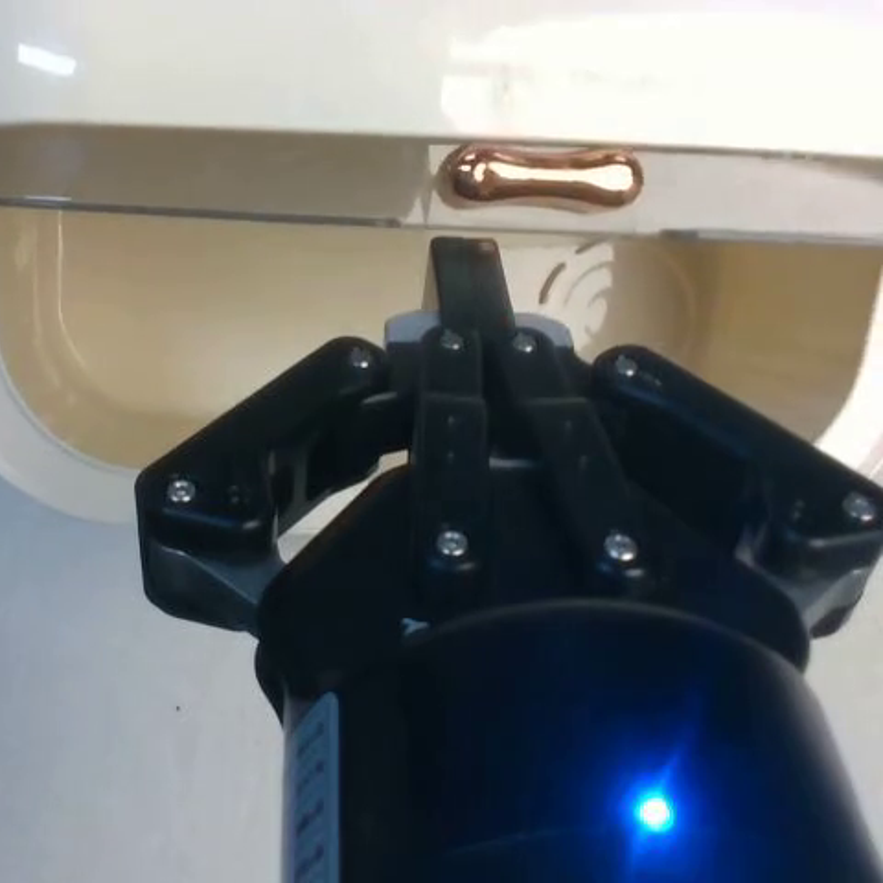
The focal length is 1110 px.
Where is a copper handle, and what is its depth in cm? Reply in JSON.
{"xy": [541, 175], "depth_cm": 25.5}
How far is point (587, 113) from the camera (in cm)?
25.1
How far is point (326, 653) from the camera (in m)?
0.132
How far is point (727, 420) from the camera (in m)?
0.172
